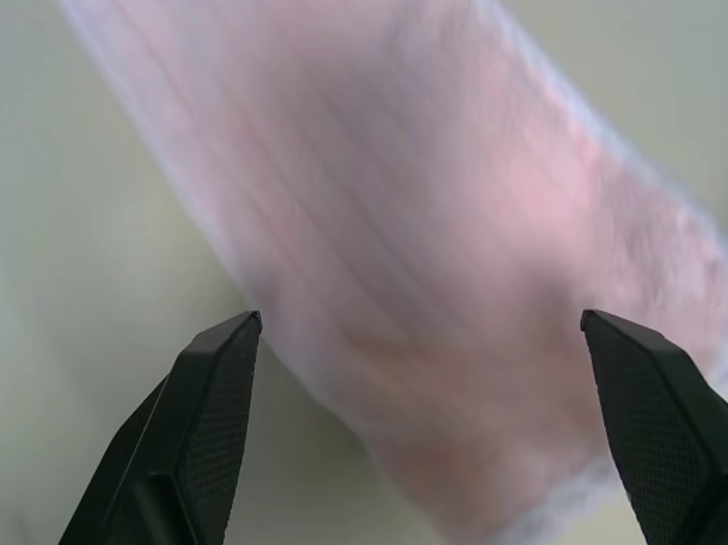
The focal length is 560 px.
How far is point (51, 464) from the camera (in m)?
0.173
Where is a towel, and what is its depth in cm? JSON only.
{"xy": [391, 170], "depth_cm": 18.1}
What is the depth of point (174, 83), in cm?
19.2
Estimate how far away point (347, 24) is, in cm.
18.8
